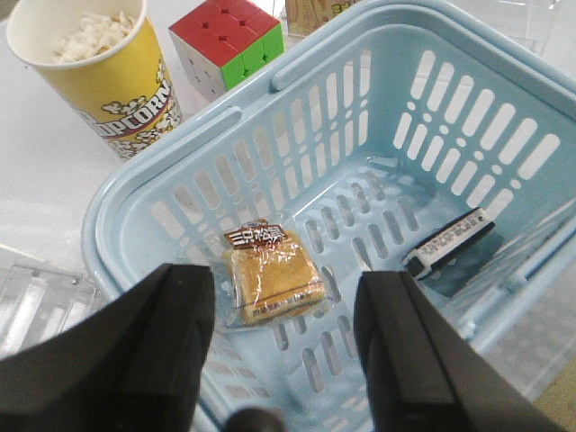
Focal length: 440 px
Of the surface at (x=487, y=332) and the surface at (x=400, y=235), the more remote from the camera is the surface at (x=400, y=235).
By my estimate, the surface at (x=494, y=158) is three hundred sixty-nine millimetres from the camera.
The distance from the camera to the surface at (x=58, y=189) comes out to five hundred eight millimetres.
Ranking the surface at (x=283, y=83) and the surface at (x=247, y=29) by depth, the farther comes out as the surface at (x=247, y=29).
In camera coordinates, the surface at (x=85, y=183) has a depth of five hundred nine millimetres.
